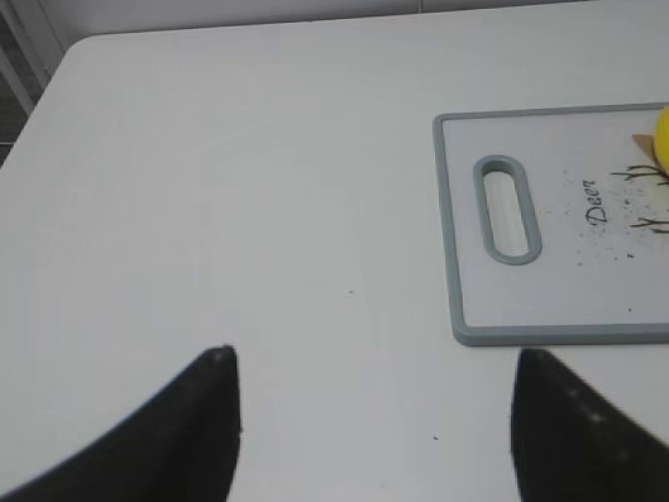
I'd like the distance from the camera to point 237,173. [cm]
Approximately 52.0 cm

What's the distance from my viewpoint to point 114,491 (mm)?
Approximately 74 mm

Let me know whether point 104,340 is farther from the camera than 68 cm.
No

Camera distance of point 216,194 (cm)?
Approximately 50.6 cm

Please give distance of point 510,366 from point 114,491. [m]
Approximately 0.337 m

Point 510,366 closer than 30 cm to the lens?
No

